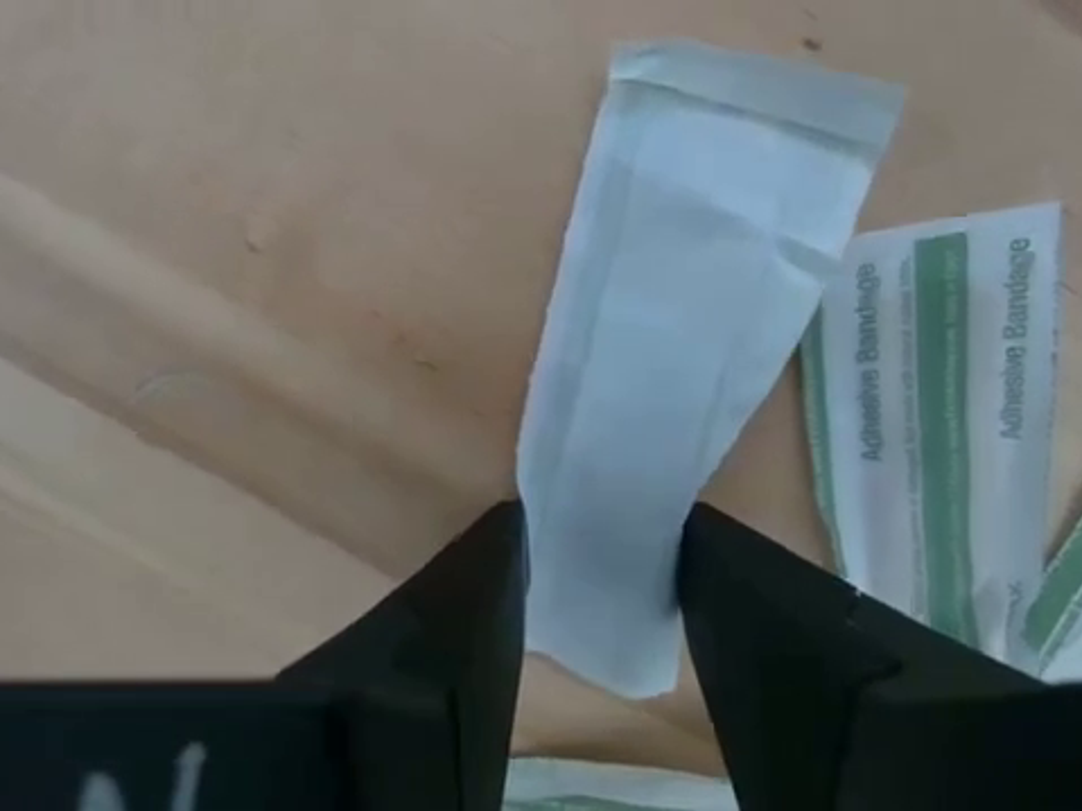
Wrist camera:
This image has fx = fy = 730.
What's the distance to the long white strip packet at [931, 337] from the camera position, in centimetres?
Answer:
Roughly 9.8 cm
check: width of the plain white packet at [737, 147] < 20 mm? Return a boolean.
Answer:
False
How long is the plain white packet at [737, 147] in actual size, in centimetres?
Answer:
Roughly 9.0 cm
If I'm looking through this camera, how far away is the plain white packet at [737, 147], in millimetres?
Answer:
Roughly 90 mm
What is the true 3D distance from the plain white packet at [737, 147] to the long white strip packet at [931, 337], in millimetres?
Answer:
Roughly 37 mm
